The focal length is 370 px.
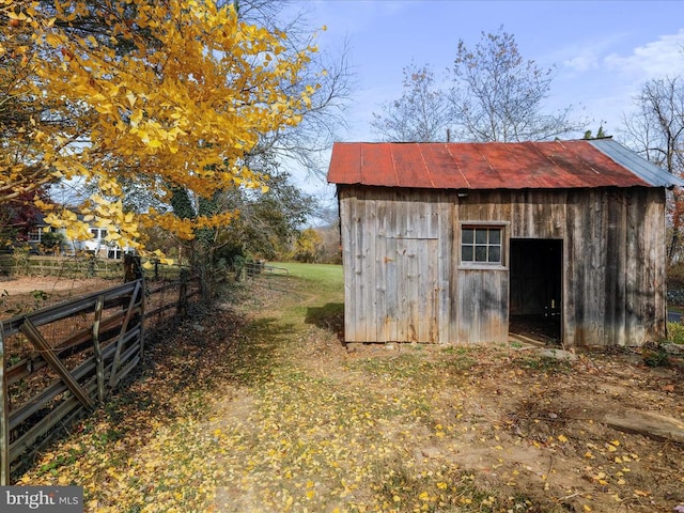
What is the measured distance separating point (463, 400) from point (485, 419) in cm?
61

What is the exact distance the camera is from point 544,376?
6.39 m

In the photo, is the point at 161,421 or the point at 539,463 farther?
the point at 161,421

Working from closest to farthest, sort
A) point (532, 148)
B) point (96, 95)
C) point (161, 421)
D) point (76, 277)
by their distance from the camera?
point (96, 95), point (161, 421), point (532, 148), point (76, 277)

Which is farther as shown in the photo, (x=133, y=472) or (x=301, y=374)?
(x=301, y=374)

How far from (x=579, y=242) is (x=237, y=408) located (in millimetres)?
7644

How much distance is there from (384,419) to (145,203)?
1191cm

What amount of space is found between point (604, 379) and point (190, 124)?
23.5 ft

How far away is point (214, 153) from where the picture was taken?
3910mm

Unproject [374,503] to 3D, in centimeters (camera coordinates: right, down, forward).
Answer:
(30, 229, 343)

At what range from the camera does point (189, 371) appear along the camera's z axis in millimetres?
6969

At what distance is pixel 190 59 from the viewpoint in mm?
4039

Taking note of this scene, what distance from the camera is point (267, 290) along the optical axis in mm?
17500

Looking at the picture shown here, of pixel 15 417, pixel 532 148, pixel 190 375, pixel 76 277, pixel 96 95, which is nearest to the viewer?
pixel 96 95

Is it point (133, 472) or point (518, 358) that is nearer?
point (133, 472)

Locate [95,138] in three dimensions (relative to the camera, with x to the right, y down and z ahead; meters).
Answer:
(-2.58, -1.24, 3.88)

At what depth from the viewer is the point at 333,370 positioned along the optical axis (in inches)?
280

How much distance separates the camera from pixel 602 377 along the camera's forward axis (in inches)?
247

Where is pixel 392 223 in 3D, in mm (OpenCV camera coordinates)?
(1133, -727, 8281)

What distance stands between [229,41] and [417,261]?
577 centimetres

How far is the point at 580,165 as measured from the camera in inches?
346

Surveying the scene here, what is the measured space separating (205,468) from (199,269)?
30.0 feet

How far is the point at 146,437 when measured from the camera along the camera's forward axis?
455cm
